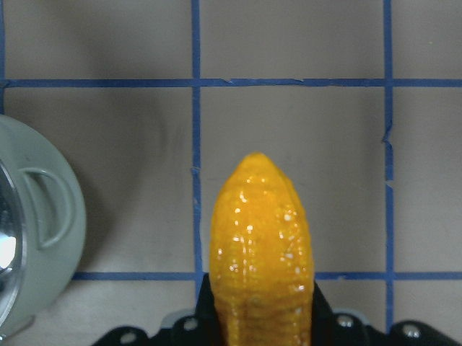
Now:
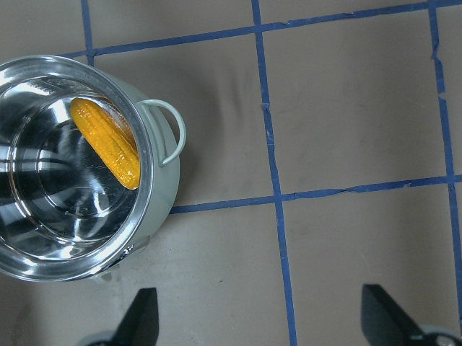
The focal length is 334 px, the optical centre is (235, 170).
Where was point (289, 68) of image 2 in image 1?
[227, 132]
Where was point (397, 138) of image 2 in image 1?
[336, 223]
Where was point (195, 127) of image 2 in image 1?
[112, 184]
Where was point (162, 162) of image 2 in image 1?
[43, 244]
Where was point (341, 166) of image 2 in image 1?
hidden
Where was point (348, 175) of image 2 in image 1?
hidden
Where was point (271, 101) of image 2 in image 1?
[202, 165]
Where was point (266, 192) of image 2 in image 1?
[186, 267]
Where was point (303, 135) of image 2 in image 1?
hidden
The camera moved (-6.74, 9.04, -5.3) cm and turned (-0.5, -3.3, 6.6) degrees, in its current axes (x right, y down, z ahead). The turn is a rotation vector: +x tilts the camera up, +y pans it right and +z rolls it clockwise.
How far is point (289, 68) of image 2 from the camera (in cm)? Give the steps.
In image 1: (227, 132)
Lens distortion: small
Without the rotation = (227, 132) rotated by (0.5, 3.3, -6.6) degrees = (242, 129)
Parallax in y = 129 − 68 = 61 px
Pixels from centre = 129 − 170 = -41 px
Depth = (focal length × move down − pixels from centre × move ahead) ÷ parallax = (334 × 9.04 − (-41) × (-5.3)) ÷ 61 = (3019.36 − 217.3) ÷ 61 = 2802.06 ÷ 61 = 45.9 cm
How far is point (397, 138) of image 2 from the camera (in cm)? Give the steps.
In image 1: (336, 223)
Lens distortion: small
Without the rotation = (336, 223) rotated by (0.5, 3.3, -6.6) degrees = (363, 208)
Parallax in y = 208 − 138 = 70 px
Pixels from centre = 208 − 170 = 38 px
Depth = (focal length × move down − pixels from centre × move ahead) ÷ parallax = (334 × 9.04 − 38 × (-5.3)) ÷ 70 = (3019.36 − (-201.4)) ÷ 70 = 3220.76 ÷ 70 = 46.0 cm
